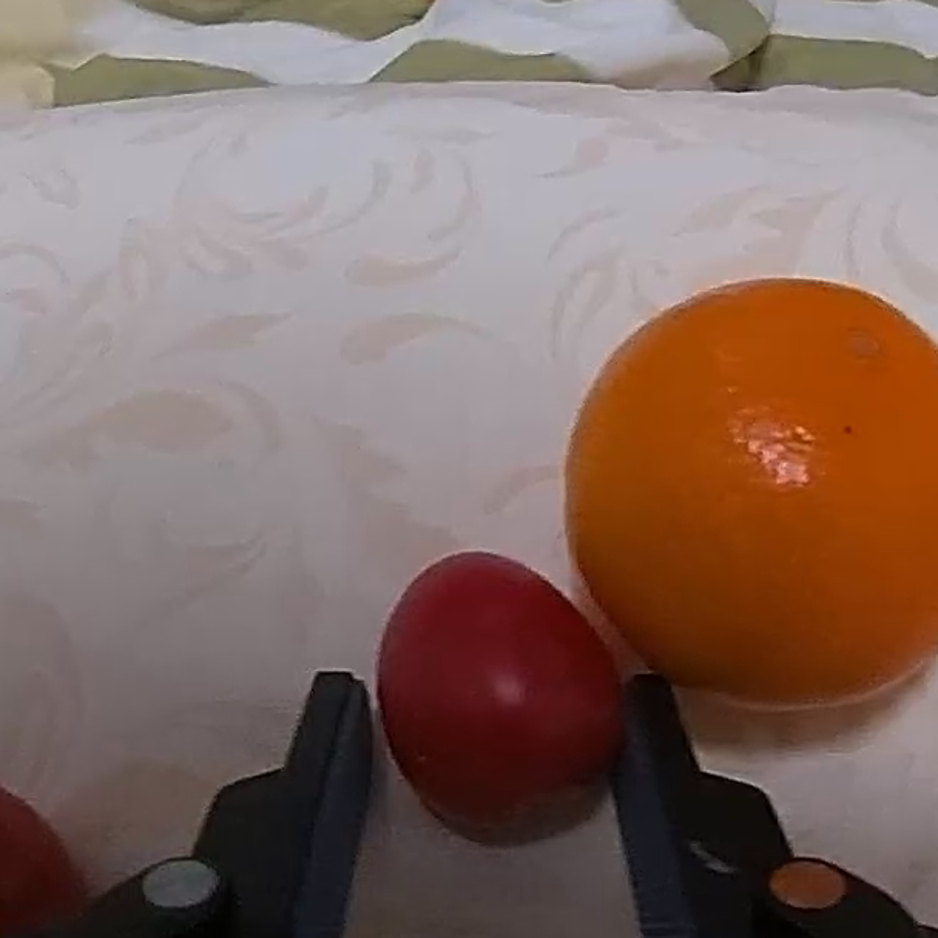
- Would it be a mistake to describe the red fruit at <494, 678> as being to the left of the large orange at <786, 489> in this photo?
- no
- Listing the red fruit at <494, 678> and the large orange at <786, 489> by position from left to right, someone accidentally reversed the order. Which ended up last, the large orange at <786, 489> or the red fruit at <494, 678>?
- the red fruit
